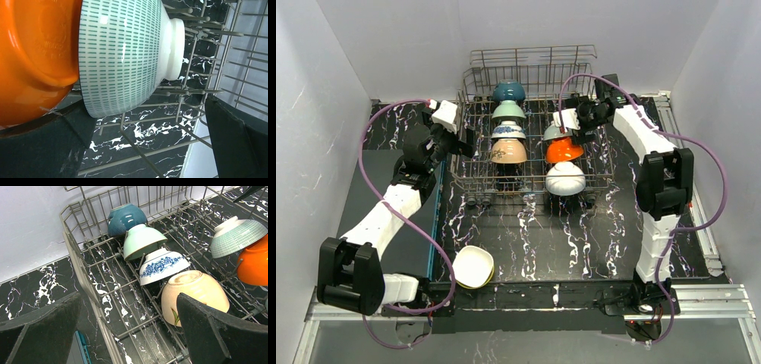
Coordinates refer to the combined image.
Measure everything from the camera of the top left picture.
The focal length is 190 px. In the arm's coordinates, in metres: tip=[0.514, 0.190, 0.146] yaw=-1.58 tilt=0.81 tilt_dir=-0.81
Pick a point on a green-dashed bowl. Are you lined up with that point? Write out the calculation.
Green-dashed bowl: at (122, 44)
Where the gripper would land if lowered straight down: (95, 64)
Offset right in the image ≈ -0.032 m (as if seen from straight overhead; perspective puts the point's pixel right of the landing spot)
Offset up in the image ≈ 0.051 m
Image right, in the arm's axes = (cos(yaw), sin(yaw)) = (cos(-1.58), sin(-1.58)) = (-0.009, -1.000)
Image up, in the arm's axes = (-sin(yaw), cos(yaw)) = (1.000, -0.009)
Move = offset right · image right + offset up · image up = -0.032 · (-0.009, -1.000) + 0.051 · (1.000, -0.009) = (0.051, 0.032) m
Target = tip + move = (0.514, 0.190) + (0.051, 0.032) = (0.565, 0.222) m
Distance to move = √(0.051² + 0.032²) = 0.060 m
Lined up (within 0.02 m)? 0.060 ≥ 0.02, so no
